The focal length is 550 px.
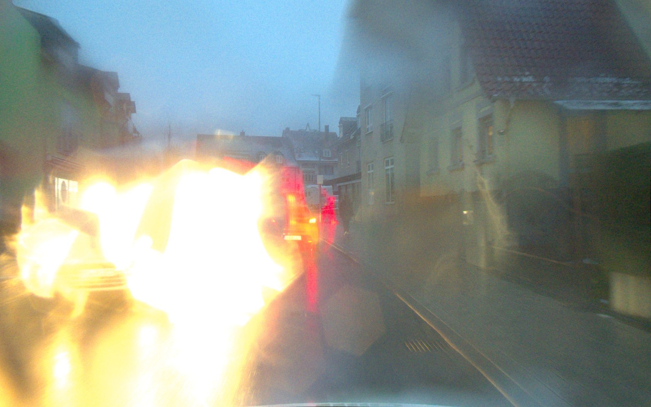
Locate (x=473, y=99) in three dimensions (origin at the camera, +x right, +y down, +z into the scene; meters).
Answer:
(4.29, -2.89, 16.48)

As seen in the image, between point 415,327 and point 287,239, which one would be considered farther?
point 287,239

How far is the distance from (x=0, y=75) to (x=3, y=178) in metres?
4.02

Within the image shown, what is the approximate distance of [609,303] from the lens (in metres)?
7.45

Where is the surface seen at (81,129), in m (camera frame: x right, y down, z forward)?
(-13.49, -3.66, 29.66)

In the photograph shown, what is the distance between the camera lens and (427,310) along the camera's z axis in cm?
764

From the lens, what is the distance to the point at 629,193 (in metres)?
6.89

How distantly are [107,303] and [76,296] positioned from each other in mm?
459

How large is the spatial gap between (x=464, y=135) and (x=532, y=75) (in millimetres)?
3257

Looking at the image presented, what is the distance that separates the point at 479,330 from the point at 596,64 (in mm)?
11489

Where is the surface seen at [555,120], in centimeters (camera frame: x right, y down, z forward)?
(560, -189, 1365)

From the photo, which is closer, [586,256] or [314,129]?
[586,256]

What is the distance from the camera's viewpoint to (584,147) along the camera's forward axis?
48.6ft

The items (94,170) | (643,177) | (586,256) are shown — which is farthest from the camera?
(94,170)

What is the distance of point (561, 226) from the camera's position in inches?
556

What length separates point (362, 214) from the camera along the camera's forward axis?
37.8 metres

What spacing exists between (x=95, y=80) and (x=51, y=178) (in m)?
11.5

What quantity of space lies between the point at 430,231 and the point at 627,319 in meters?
10.9

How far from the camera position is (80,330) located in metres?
7.98

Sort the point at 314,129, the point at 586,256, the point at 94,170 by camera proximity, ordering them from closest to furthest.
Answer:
the point at 586,256, the point at 94,170, the point at 314,129

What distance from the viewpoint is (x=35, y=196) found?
22614mm

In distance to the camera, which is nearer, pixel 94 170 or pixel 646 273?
pixel 646 273

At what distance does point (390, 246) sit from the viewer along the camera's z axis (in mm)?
17373
